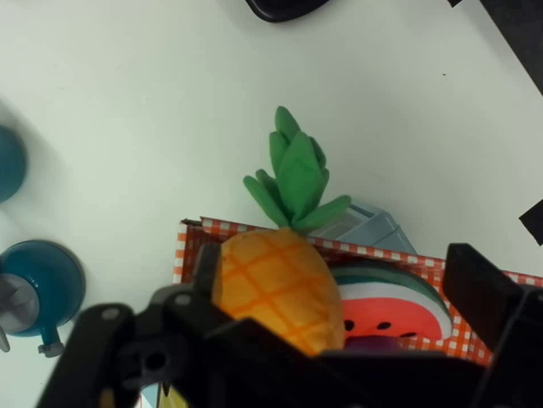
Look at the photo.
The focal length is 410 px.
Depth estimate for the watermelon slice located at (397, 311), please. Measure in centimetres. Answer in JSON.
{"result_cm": 26.6}
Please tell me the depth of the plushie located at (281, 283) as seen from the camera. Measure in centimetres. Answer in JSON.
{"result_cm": 20.2}
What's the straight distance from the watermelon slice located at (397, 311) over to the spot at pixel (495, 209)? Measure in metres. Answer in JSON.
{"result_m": 0.379}
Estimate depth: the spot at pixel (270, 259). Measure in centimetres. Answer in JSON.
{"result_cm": 20.8}
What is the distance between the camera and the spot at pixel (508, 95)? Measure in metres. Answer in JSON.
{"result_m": 0.553}
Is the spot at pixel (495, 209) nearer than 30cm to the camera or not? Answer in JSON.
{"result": false}
